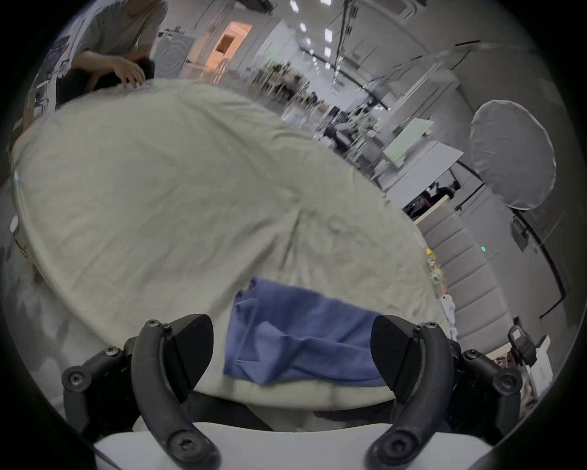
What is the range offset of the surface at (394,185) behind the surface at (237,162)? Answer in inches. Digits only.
113.2
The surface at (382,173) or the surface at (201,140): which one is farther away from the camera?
surface at (382,173)
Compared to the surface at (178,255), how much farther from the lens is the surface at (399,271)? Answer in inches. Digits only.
12.2
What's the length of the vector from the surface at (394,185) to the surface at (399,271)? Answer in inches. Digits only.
136.9
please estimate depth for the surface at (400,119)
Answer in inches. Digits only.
161.8
